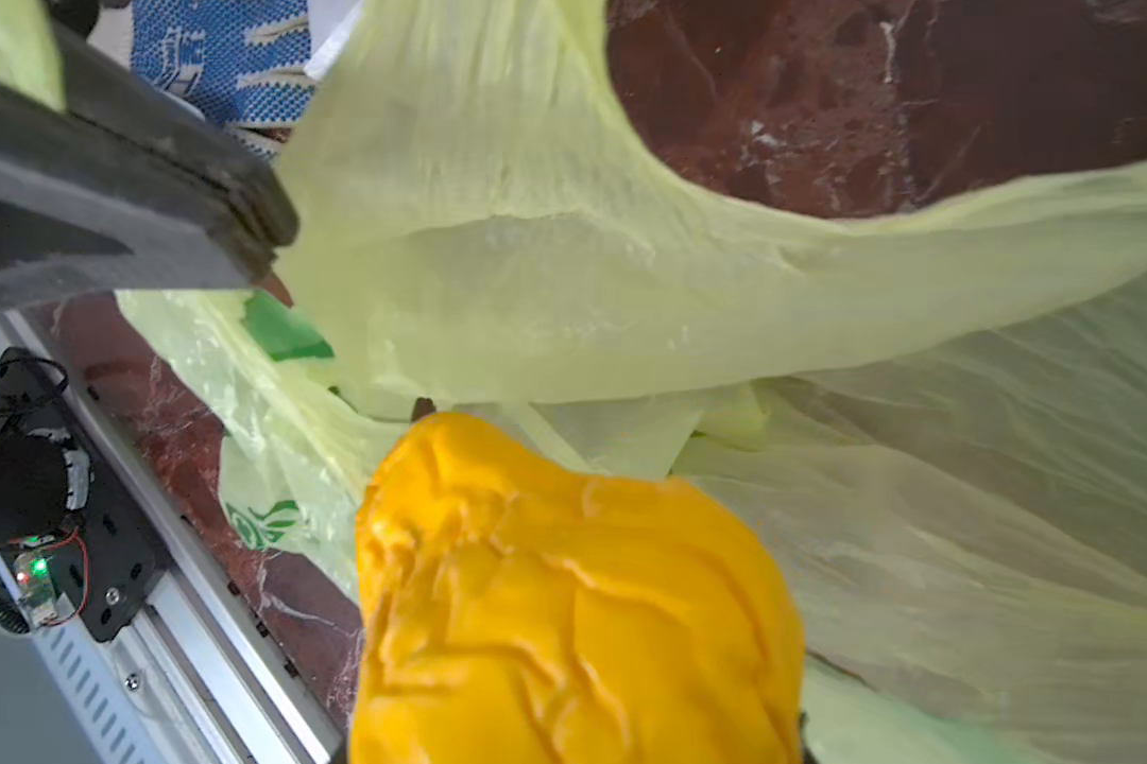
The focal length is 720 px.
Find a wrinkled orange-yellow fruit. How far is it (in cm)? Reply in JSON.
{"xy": [577, 711], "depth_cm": 6.8}
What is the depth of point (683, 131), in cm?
35.3
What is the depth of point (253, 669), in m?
0.411
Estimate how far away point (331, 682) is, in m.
0.394
